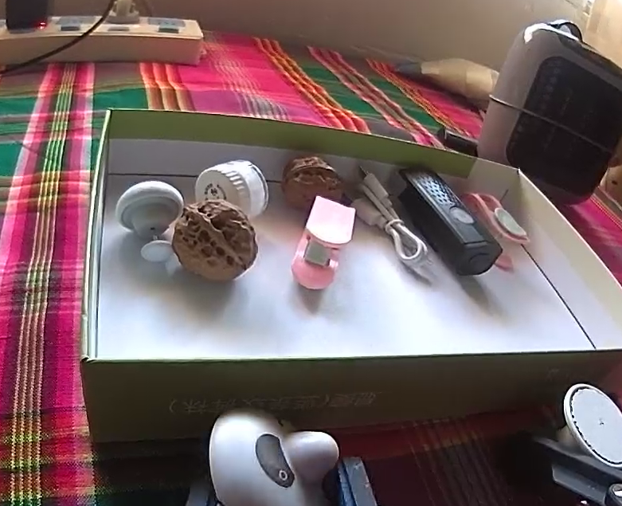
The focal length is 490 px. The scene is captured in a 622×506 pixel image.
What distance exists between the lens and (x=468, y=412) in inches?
6.38

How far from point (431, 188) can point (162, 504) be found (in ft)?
0.648

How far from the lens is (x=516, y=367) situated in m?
0.148

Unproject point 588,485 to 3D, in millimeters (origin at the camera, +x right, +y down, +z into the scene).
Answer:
(85, 64, 117)

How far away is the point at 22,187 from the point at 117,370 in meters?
0.147

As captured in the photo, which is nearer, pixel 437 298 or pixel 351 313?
pixel 351 313

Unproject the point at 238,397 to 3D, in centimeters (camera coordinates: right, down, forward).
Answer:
(-1.8, 3.6, 11.8)

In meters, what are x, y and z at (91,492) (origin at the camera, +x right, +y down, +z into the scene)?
(-0.058, 0.061, 0.107)

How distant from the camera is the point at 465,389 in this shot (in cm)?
14.8

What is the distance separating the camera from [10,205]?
189mm

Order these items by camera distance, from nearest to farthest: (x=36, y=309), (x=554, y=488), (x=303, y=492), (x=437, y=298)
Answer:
(x=303, y=492) < (x=554, y=488) < (x=36, y=309) < (x=437, y=298)

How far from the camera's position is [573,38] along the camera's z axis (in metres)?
0.310

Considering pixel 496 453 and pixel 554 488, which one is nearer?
pixel 554 488

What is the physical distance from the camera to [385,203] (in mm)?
246

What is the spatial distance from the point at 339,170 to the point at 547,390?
14.9 centimetres

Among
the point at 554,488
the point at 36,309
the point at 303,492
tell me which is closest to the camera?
the point at 303,492

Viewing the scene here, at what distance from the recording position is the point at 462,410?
159 mm

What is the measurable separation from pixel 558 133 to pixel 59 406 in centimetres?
36.6

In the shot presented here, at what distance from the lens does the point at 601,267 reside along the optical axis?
0.751 ft

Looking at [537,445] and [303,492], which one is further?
[537,445]

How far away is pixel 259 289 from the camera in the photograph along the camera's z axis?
0.185 meters

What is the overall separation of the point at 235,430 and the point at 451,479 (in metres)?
0.084

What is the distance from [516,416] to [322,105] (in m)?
0.283
